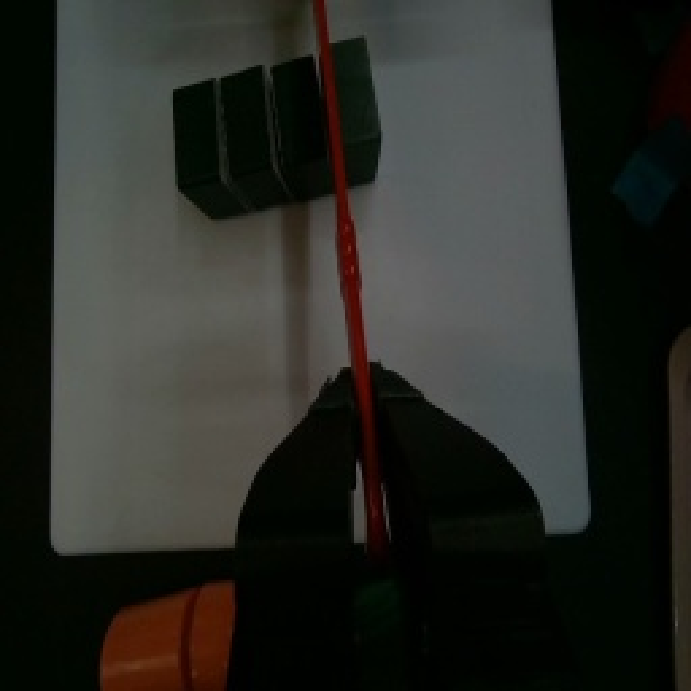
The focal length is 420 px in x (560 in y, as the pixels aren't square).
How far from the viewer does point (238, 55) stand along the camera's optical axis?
226mm

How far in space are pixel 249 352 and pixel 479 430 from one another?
0.119 meters

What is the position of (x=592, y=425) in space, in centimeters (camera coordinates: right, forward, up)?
(11.9, 20.4, -2.9)

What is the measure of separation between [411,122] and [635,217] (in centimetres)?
11.5

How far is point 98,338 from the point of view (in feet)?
0.732

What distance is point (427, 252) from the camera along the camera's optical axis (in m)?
0.214

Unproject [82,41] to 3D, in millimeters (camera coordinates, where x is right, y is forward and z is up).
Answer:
(-148, 233, 127)

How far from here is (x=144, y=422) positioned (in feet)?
0.718

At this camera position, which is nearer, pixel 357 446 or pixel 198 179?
pixel 357 446

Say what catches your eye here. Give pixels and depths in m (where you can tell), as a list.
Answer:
- knife (349, 255)
- orange toy (163, 643): 0.191 m
- roll (271, 136): 0.178 m

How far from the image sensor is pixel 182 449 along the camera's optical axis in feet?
0.711

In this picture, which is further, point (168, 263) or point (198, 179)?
point (168, 263)

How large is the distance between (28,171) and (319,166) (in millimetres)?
172

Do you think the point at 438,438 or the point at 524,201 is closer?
the point at 438,438

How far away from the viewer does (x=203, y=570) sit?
0.697 ft

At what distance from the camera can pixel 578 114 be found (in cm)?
21.3

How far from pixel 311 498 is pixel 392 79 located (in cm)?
19.2

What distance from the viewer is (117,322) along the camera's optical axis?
22.3 cm
